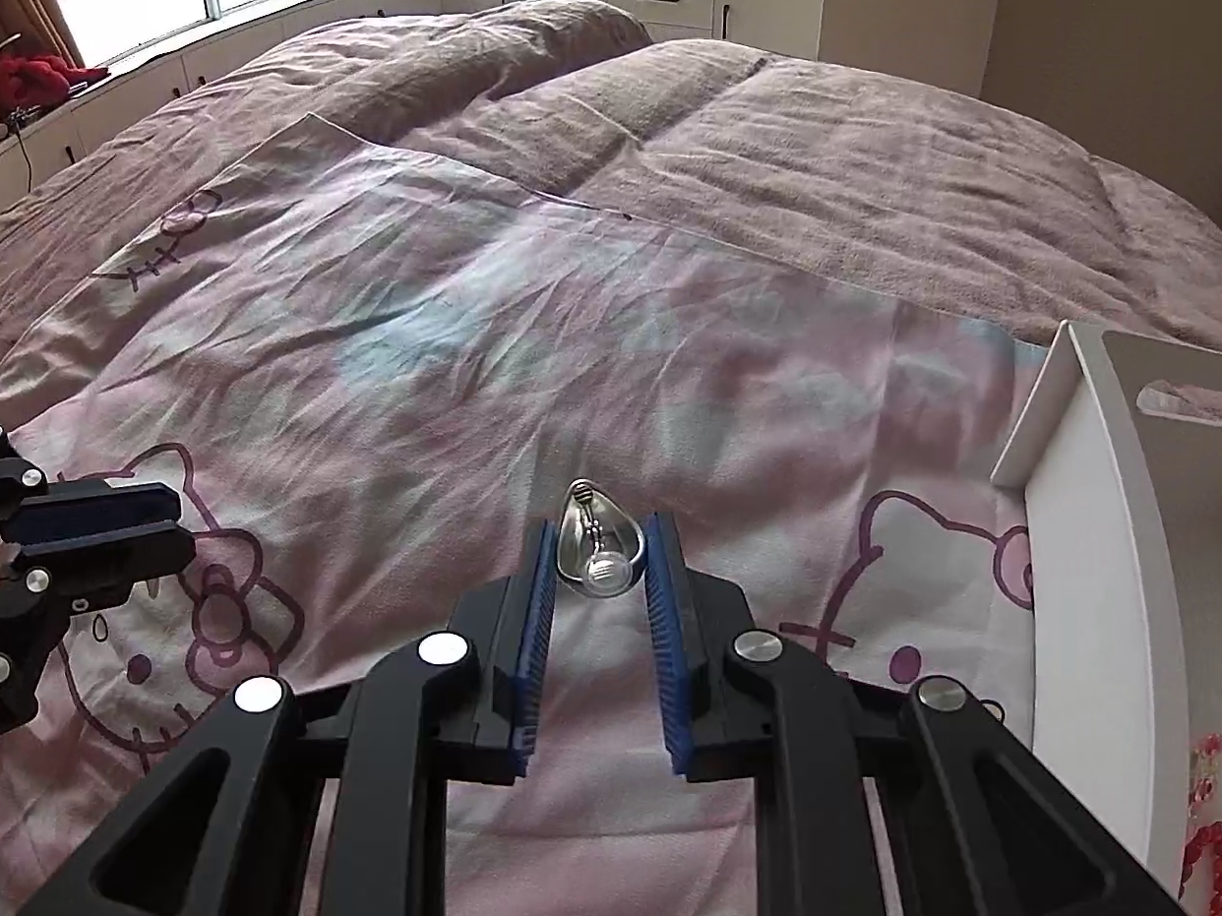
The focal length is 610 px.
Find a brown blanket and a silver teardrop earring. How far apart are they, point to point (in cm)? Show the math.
Brown blanket: at (801, 166), depth ≈ 48.1 cm
Silver teardrop earring: at (597, 546), depth ≈ 12.3 cm
Gap across the image ≈ 27.7 cm
Depth gap = 48.1 - 12.3 = 35.8 cm
Distance = √(gap across the image² + depth gap²) = √(27.7² + 35.8²) = 45.3 cm
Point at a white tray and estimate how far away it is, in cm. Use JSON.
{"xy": [1096, 511], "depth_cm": 15.7}
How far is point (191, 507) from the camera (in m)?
0.233
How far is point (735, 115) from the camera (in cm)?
56.7
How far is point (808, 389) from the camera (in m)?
0.288
